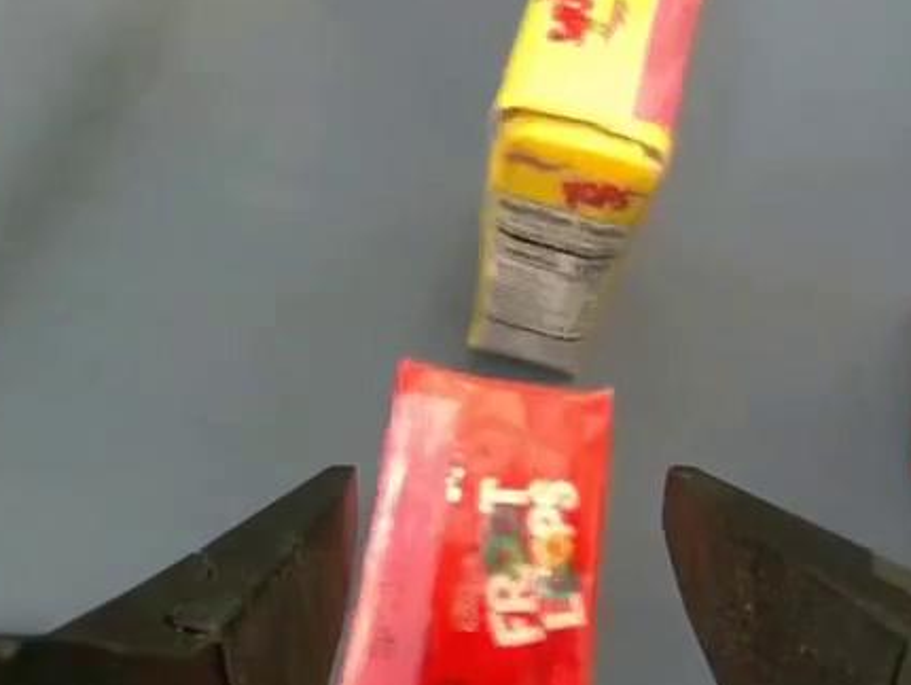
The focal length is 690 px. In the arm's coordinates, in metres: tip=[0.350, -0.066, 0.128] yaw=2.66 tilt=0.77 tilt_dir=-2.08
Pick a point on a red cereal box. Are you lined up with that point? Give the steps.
Red cereal box: at (488, 560)
Where the gripper would land if lowered vertically: (502, 521)
Gap right in the image ≈ -0.002 m
Gap up in the image ≈ -0.007 m
Image right, in the arm's axes = (cos(yaw), sin(yaw)) = (cos(2.66), sin(2.66)) = (-0.886, 0.463)
Image up, in the arm's axes = (-sin(yaw), cos(yaw)) = (-0.463, -0.886)
Move = gap right × image right + gap up × image up = -0.002 × (-0.886, 0.463) + (-0.007) × (-0.463, -0.886) = (0.005, 0.005) m
Goal = tip + move = (0.350, -0.066) + (0.005, 0.005) = (0.355, -0.061) m
Length of the move = √(0.005² + 0.005²) = 0.007 m
Lined up (within 0.02 m)? 0.007 < 0.02, so yes
